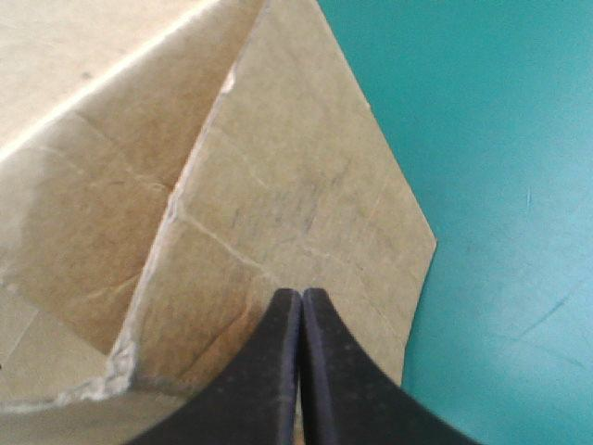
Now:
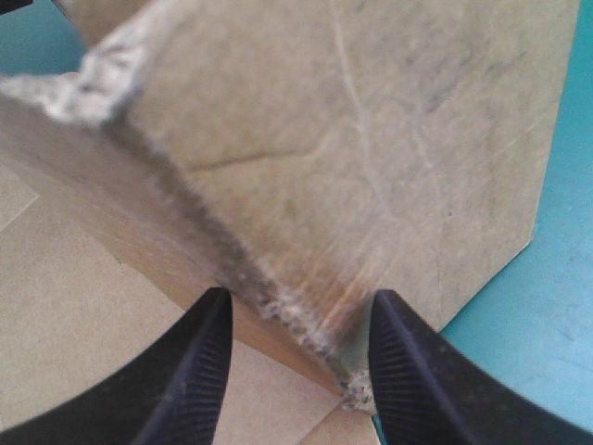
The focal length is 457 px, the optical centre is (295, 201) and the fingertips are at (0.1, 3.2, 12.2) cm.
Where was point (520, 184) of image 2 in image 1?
[401, 218]
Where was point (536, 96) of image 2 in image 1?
[375, 170]
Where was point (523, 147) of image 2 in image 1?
[387, 199]
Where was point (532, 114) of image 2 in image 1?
[380, 179]
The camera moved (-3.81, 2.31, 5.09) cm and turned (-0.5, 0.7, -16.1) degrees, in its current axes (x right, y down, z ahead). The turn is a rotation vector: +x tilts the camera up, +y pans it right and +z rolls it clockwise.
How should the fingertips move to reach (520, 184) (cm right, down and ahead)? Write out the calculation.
Match in image 1: (401, 218)
Lens distortion: small
Without the rotation = (401, 218) rotated by (0.5, -0.7, 16.1) degrees = (387, 242)
Shift in x = 387 - 520 = -133 px
Pixels from centre = 387 - 295 = 92 px
Depth = (focal length * move right - pixels from centre * move ahead) / shift = (457 * (-3.81) - 92 * 5.09) / (-133) = (-1741.17 - 468.28) / (-133) = -2209.45 / (-133) = 16.6 cm
Right of the camera = (x - centre x) * depth / focal length = (520 - 295) * 16.6 / 457 = 8.2 cm
Down from the camera = (y - centre y) * depth / focal length = (184 - 201) * 16.6 / 457 = -0.6 cm
Offset = (right, down, depth) - fingertips = (8.2, -0.6, 16.6) - (0.1, 3.2, 12.2) = (8.1, -3.8, 4.4) cm
Between the fingers? no
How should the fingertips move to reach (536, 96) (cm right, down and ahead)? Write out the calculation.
Match in image 1: (375, 170)
Lens distortion: small
Without the rotation = (375, 170) rotated by (0.5, -0.7, 16.1) degrees = (375, 189)
Shift in x = 375 - 536 = -161 px
Pixels from centre = 375 - 295 = 80 px
Depth = (focal length * move right - pixels from centre * move ahead) / shift = (457 * (-3.81) - 80 * 5.09) / (-161) = (-1741.17 - 407.2) / (-161) = -2148.37 / (-161) = 13.3 cm
Right of the camera = (x - centre x) * depth / focal length = (536 - 295) * 13.3 / 457 = 7.0 cm
Down from the camera = (y - centre y) * depth / focal length = (96 - 201) * 13.3 / 457 = -3.1 cm
Offset = (right, down, depth) - fingertips = (7.0, -3.1, 13.3) - (0.1, 3.2, 12.2) = (6.9, -6.3, 1.1) cm
Between the fingers? no
